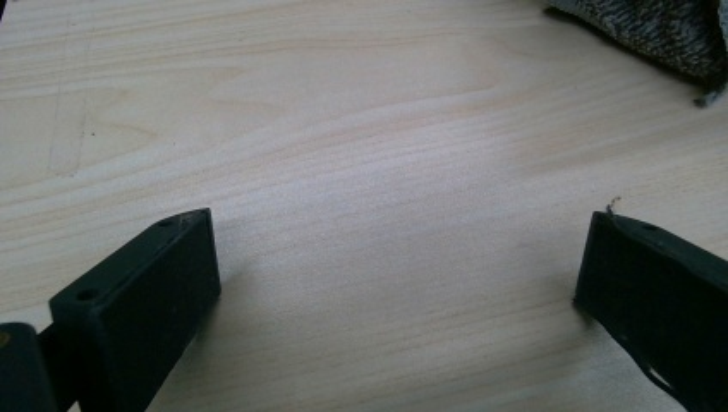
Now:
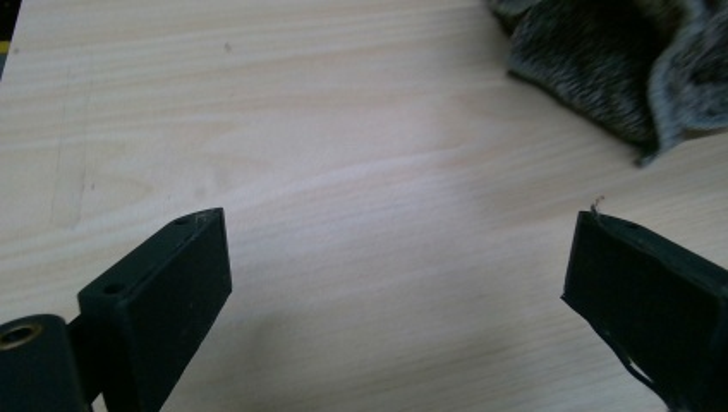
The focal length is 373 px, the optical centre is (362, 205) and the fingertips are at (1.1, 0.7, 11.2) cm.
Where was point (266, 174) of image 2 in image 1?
[279, 118]
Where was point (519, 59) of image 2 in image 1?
out of view
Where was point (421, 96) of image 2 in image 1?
[449, 37]
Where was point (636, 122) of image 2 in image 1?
[699, 53]
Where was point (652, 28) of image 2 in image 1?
out of view
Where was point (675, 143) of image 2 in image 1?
out of view
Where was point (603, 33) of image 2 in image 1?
out of view
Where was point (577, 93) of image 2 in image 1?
[627, 25]
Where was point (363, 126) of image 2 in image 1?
[384, 68]
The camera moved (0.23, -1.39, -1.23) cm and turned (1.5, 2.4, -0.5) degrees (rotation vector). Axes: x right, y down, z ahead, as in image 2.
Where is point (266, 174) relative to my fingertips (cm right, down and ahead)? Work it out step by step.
Match in image 1: (279, 118)
Lens distortion: small
With the camera's turn undone = (279, 118) rotated by (-1.5, -2.4, 0.5) degrees = (264, 127)
Parallax in y = 127 - 174 = -47 px
Pixels from centre = 127 - 205 = -78 px
Depth = (focal length × move down - pixels from centre × move ahead) / parallax = (373 × (-1.39) - (-78) × (-1.23)) / (-47) = (-518.47 - 95.94) / (-47) = -614.41 / (-47) = 13.1 cm
Right of the camera = (x - centre x) × depth / focal length = (266 - 362) × 13.1 / 373 = -3.4 cm
Down from the camera = (y - centre y) × depth / focal length = (174 - 205) × 13.1 / 373 = -1.1 cm
Offset = (right, down, depth) - fingertips = (-3.4, -1.1, 13.1) - (1.1, 0.7, 11.2) = (-4.5, -1.8, 1.9) cm
Would the fingertips close on that exact spot? no
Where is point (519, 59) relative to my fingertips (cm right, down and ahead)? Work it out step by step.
Match in image 1: out of view, so can't triangulate
Estimated depth ≈ 14.8 cm
Right of the camera = (x - centre x) × depth / focal length = (519 - 362) × 14.8 / 373 = 6.2 cm
Down from the camera = (y - centre y) × depth / focal length = (59 - 205) × 14.8 / 373 = -5.8 cm
Offset = (right, down, depth) - fingertips = (6.2, -5.8, 14.8) - (1.1, 0.7, 11.2) = (5.1, -6.5, 3.6) cm
Would the fingertips close on that exact spot? no
